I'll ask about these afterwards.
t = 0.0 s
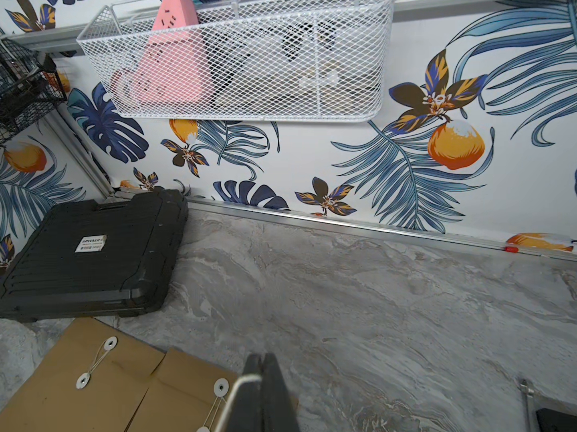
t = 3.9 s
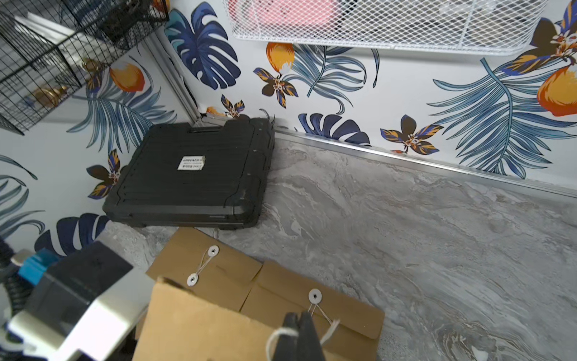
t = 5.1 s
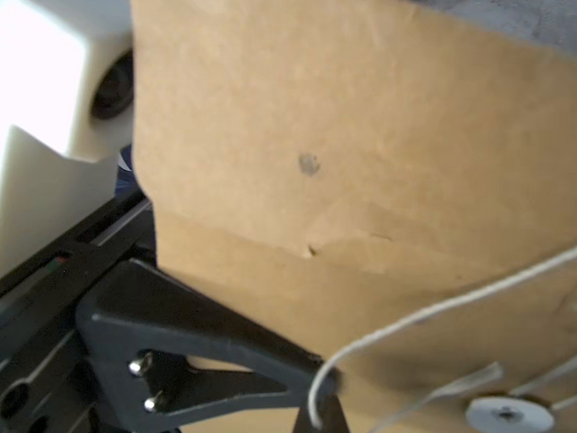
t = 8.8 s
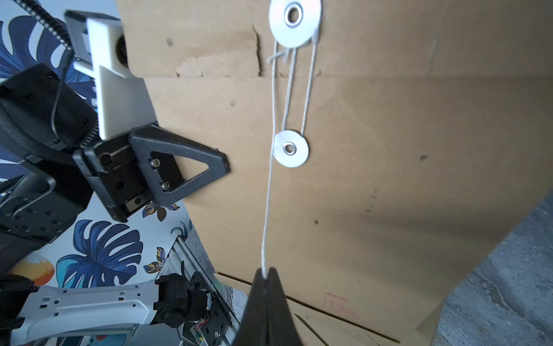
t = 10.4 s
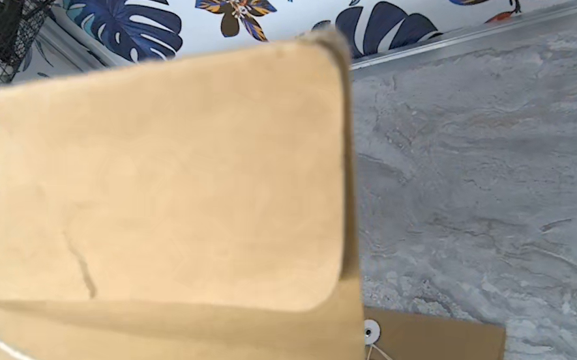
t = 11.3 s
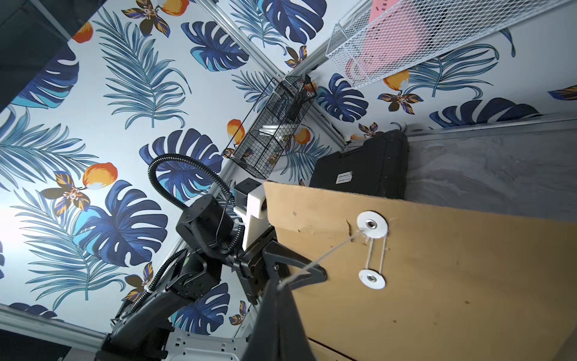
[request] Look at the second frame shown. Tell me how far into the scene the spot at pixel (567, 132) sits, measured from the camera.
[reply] ~403 mm.
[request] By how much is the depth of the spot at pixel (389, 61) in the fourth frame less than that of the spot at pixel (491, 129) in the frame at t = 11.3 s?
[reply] 424 mm.
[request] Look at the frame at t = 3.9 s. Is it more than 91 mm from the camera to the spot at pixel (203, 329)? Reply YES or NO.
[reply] YES.
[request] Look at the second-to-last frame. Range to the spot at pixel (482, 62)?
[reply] ~548 mm.
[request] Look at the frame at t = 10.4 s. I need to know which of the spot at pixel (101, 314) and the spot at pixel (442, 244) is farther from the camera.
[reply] The spot at pixel (442, 244).
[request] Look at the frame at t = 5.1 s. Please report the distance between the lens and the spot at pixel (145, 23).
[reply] ~66 mm.
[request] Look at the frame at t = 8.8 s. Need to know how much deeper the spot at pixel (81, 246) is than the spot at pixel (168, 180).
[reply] ~390 mm.
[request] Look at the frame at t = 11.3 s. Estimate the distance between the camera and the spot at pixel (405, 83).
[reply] ~575 mm.
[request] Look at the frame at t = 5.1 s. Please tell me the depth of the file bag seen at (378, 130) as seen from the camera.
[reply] ~61 mm.
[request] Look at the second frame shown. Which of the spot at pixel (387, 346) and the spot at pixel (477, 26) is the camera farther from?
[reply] The spot at pixel (387, 346).
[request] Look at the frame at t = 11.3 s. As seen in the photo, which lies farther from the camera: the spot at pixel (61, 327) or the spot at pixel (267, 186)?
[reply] The spot at pixel (61, 327).
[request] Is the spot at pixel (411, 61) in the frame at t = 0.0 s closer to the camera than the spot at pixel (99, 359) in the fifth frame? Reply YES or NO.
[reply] NO.
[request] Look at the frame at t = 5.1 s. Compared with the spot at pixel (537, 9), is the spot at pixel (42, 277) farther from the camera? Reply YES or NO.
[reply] NO.
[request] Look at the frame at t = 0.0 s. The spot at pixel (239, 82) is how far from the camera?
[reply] ~339 mm.
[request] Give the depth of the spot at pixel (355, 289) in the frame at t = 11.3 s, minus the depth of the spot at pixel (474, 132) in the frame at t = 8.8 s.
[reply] 134 mm.
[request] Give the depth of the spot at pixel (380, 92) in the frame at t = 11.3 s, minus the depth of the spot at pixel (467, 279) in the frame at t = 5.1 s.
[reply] 572 mm.
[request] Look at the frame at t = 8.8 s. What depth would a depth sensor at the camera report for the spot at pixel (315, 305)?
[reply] ~228 mm.
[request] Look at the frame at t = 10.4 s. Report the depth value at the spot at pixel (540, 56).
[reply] ~510 mm.
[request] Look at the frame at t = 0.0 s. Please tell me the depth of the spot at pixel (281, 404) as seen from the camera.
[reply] ~70 mm.
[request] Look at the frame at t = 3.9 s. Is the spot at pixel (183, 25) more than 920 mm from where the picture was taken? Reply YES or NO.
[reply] NO.
